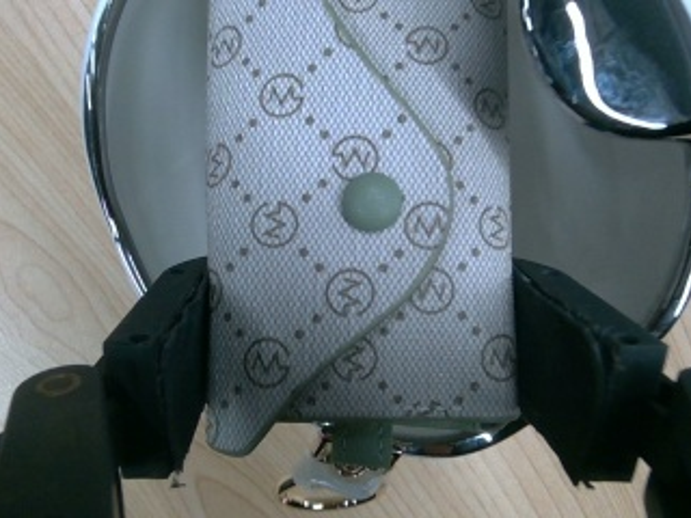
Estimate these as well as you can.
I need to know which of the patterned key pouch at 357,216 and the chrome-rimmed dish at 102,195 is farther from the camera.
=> the chrome-rimmed dish
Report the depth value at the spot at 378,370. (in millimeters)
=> ~81 mm
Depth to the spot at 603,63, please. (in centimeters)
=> ~7 cm
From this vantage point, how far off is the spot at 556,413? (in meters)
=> ~0.08 m
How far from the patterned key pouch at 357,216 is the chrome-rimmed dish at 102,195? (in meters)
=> ~0.06 m
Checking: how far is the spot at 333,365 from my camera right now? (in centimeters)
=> ~8 cm
